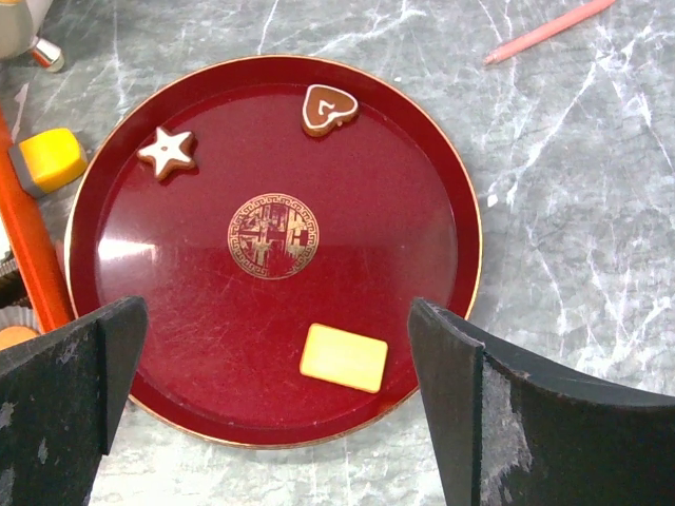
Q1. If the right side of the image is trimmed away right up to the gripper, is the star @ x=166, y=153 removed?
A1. No

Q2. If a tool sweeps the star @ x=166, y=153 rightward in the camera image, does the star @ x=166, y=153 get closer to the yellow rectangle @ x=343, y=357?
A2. Yes

